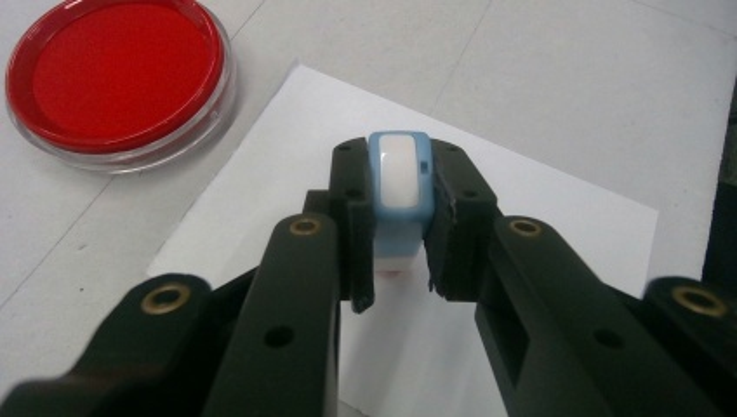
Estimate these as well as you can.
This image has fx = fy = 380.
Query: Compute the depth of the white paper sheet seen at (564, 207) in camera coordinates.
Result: 13.6 cm
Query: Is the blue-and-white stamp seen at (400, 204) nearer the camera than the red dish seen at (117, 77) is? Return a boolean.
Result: true
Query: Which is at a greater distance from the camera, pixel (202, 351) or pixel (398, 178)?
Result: pixel (398, 178)
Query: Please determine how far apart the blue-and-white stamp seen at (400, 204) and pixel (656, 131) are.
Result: 12.2 cm
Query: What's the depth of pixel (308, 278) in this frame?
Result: 6.4 cm
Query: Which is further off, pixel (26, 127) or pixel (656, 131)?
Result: pixel (656, 131)
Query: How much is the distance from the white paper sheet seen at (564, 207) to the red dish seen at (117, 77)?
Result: 17.0 cm
